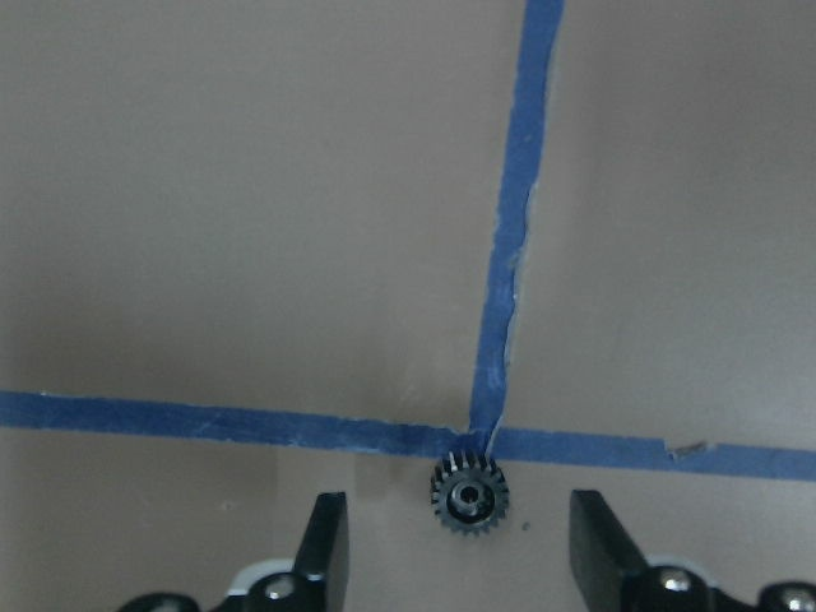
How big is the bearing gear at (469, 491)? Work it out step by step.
Physical size ≈ 2.4 cm
Edge pixels: (469, 451), (469, 532)
Size in the image = 532 − 451 = 81 px
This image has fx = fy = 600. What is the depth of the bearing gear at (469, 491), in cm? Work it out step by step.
Distance = focal length × physical size / size in the image = 600 × 2.4 / 81 = 17.8 cm
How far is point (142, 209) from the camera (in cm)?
15.7
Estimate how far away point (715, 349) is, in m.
0.181
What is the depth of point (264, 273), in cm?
16.3
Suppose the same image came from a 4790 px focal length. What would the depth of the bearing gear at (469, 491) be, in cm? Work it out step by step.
Distance = focal length × physical size / size in the image = 4790 × 2.4 / 81 = 141.9 cm
